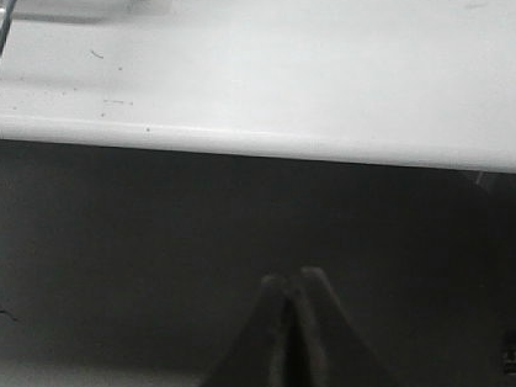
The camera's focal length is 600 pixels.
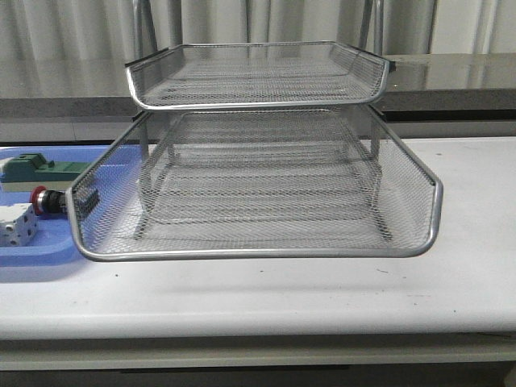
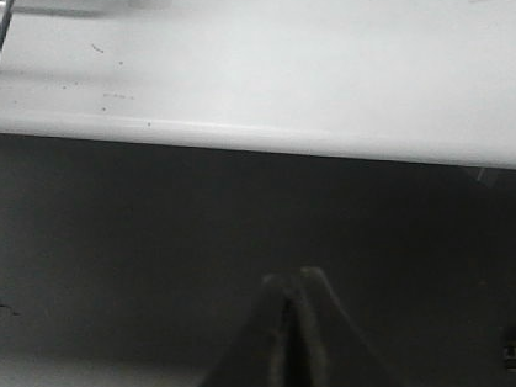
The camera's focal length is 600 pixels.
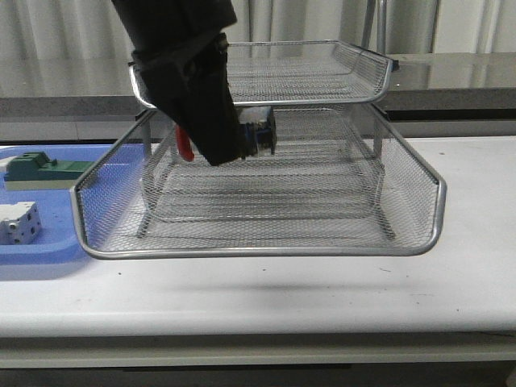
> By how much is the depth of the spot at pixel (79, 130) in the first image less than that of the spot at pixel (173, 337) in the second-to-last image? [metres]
0.664 m
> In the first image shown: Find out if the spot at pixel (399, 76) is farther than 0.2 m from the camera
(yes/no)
yes
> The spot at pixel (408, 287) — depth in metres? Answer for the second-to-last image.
roughly 1.076 m
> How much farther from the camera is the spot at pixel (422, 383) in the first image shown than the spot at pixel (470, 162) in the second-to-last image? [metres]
0.635 m
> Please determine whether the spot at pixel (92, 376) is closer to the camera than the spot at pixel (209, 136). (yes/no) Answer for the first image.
no
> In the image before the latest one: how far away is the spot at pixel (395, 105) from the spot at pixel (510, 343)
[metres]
roughly 0.769 m
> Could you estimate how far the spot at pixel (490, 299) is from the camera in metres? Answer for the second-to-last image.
roughly 1.059 m
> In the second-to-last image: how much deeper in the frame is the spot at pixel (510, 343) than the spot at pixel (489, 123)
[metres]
roughly 0.631 m
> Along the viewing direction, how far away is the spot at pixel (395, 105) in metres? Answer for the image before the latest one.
roughly 0.397 m
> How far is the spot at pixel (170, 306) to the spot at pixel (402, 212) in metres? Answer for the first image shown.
roughly 0.457 m
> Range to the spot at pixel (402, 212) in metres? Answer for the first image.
roughly 1.138 m
